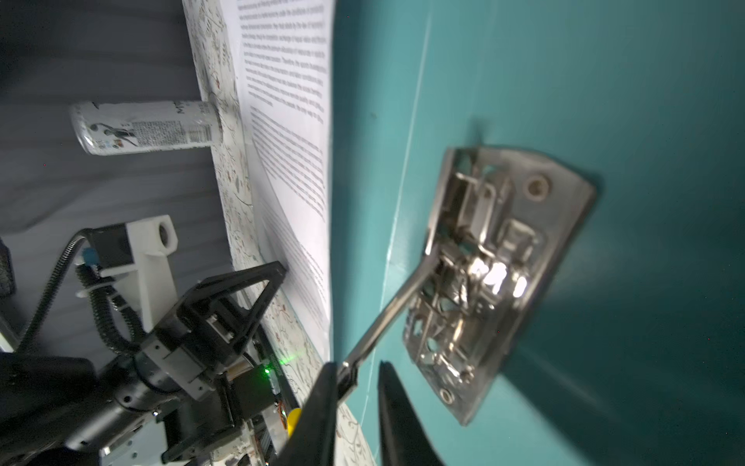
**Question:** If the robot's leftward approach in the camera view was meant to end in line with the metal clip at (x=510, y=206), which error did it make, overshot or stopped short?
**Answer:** Overshot.

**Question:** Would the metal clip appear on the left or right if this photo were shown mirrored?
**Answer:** Left.

